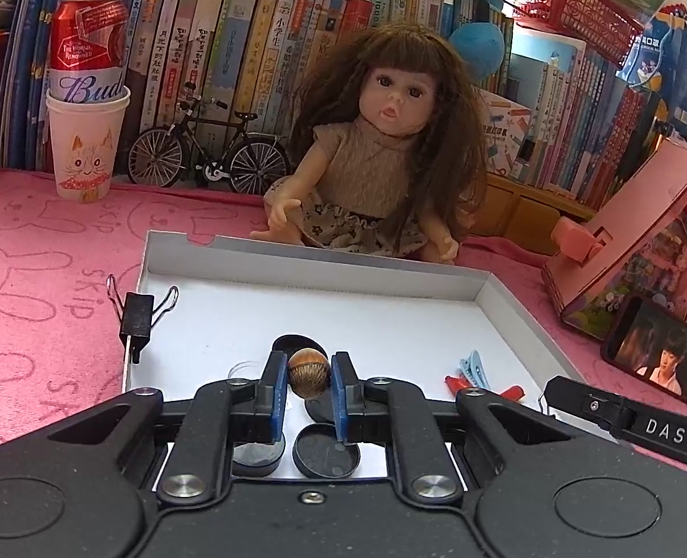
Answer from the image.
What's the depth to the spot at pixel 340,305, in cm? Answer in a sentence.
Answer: I'd say 32.0 cm.
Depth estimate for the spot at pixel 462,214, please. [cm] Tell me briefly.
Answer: 45.1 cm from the camera.
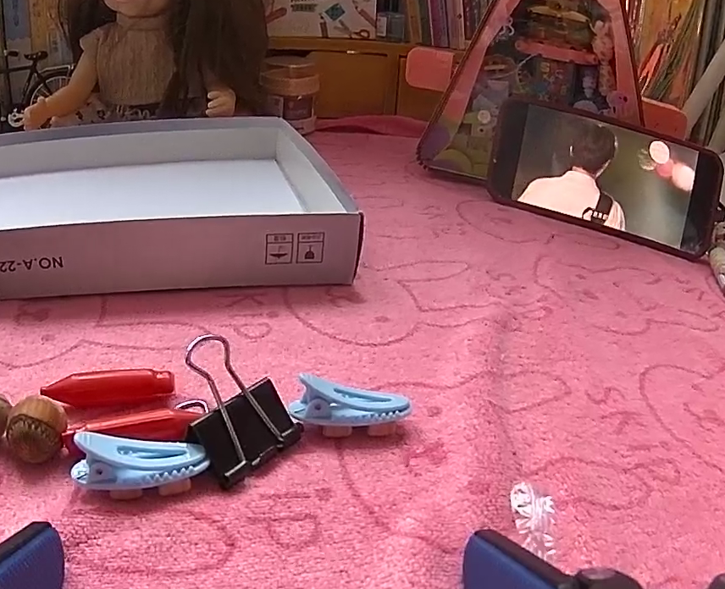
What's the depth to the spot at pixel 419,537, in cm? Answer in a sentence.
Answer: I'd say 16.1 cm.
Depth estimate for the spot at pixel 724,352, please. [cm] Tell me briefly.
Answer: 28.6 cm from the camera.
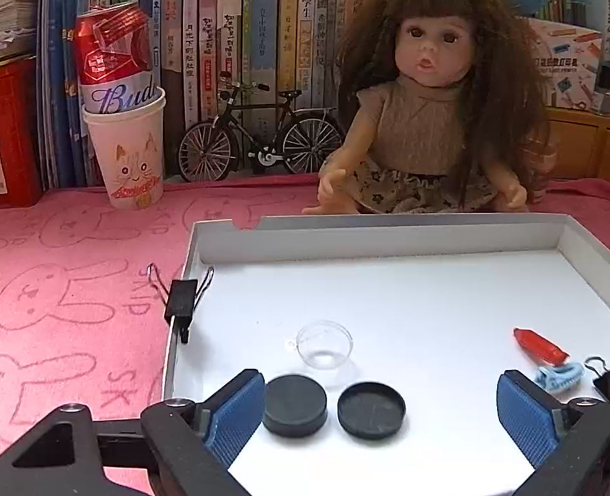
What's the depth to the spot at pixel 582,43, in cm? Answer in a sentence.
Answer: I'd say 43.5 cm.
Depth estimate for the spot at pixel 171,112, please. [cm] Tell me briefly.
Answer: 47.3 cm from the camera.
